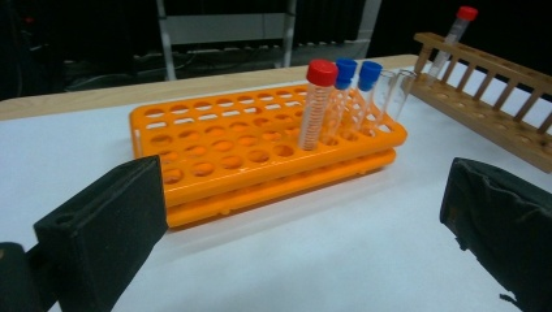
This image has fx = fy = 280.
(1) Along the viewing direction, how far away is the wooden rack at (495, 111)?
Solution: 40.0cm
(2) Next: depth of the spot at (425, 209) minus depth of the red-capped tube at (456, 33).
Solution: -12.3cm
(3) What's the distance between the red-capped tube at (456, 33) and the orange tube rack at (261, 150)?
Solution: 34.4cm
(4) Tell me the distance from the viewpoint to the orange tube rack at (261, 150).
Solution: 23.4cm
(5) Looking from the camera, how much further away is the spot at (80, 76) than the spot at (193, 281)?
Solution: 151.3cm
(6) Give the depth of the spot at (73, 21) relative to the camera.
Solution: 148.2cm
